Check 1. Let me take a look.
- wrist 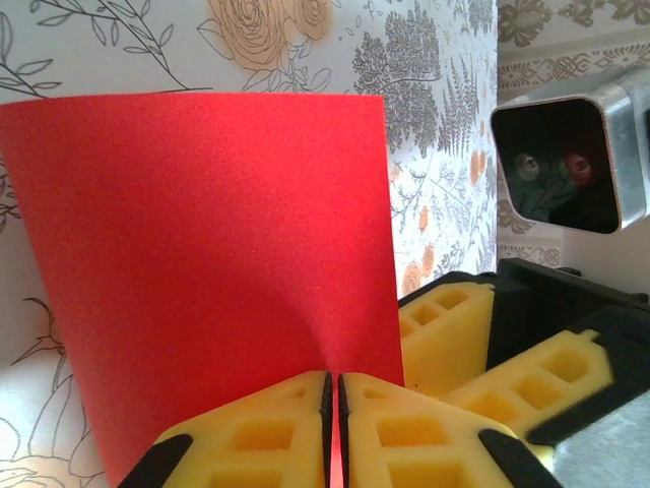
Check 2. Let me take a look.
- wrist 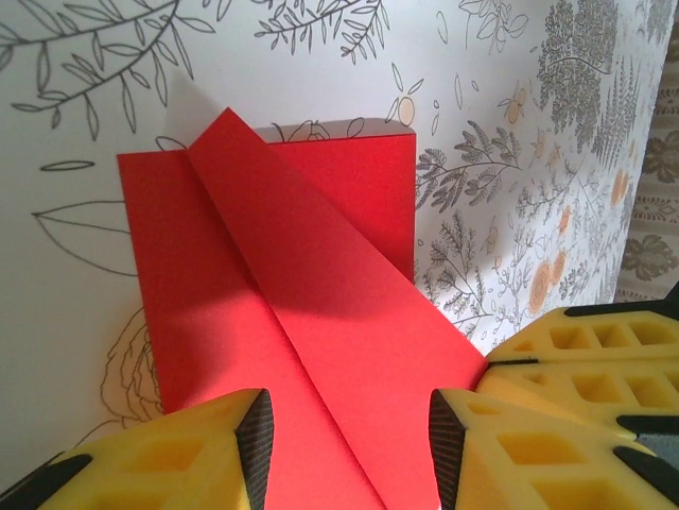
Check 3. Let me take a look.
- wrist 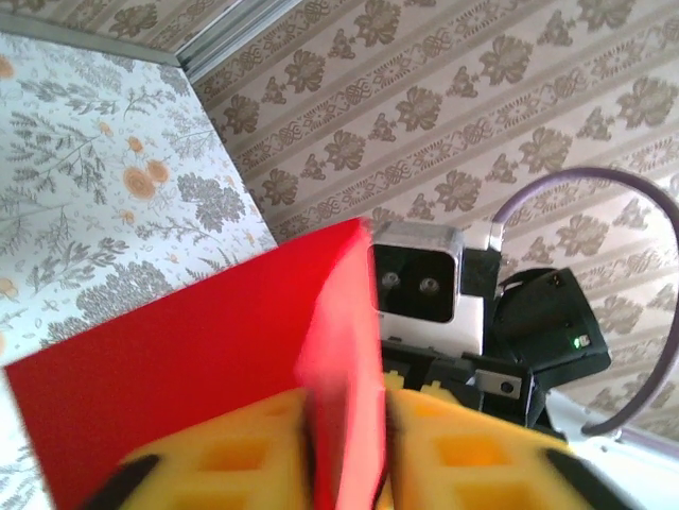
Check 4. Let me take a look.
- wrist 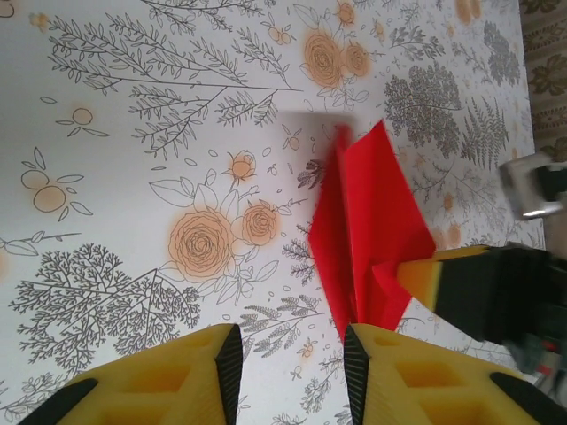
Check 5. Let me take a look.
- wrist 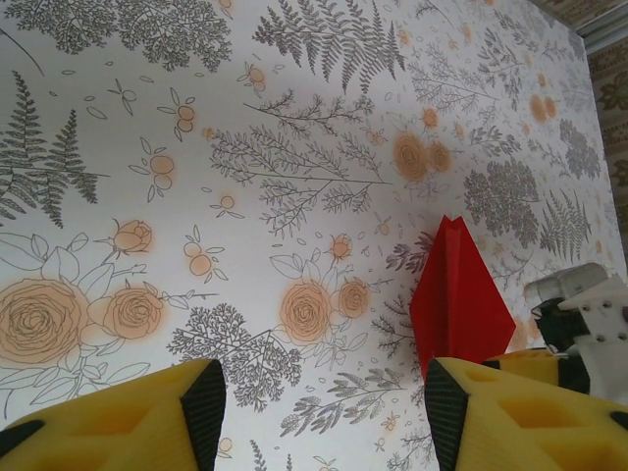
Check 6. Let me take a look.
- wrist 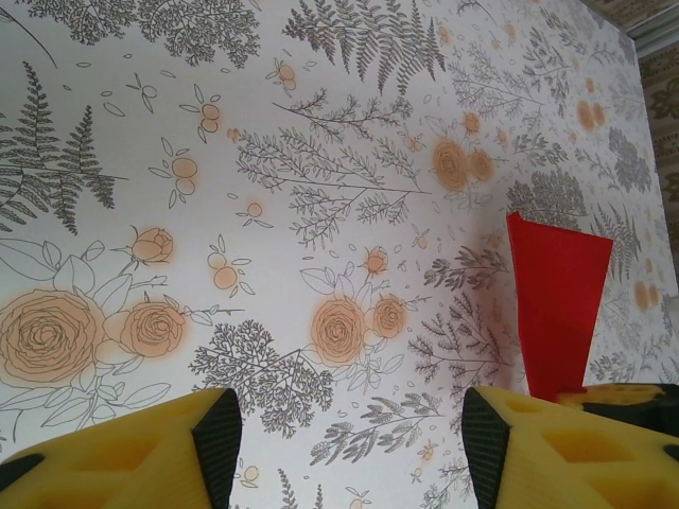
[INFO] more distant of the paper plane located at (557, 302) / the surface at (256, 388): the paper plane located at (557, 302)
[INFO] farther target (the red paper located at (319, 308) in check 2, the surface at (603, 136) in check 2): the surface at (603, 136) in check 2
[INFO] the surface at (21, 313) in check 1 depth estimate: 9 centimeters
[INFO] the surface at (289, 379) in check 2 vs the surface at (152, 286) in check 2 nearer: the surface at (152, 286) in check 2
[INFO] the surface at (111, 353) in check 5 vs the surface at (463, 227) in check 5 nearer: the surface at (111, 353) in check 5
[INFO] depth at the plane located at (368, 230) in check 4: 26 centimeters
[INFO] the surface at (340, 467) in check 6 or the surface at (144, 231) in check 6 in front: the surface at (144, 231) in check 6
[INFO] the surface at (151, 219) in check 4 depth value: 18 centimeters
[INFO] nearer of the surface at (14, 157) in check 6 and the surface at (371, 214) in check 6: the surface at (14, 157) in check 6
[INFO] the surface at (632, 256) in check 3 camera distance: 60 centimeters
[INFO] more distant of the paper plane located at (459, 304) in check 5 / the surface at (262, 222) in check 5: the paper plane located at (459, 304) in check 5
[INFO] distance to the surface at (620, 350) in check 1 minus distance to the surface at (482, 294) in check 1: -4 centimeters
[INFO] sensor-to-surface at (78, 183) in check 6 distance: 19 centimeters
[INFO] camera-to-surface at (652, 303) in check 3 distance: 61 centimeters
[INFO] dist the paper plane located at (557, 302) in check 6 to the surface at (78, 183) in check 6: 31 centimeters
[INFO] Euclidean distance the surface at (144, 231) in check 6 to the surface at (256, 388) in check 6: 10 centimeters
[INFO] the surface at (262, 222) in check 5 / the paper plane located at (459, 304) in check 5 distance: 18 centimeters
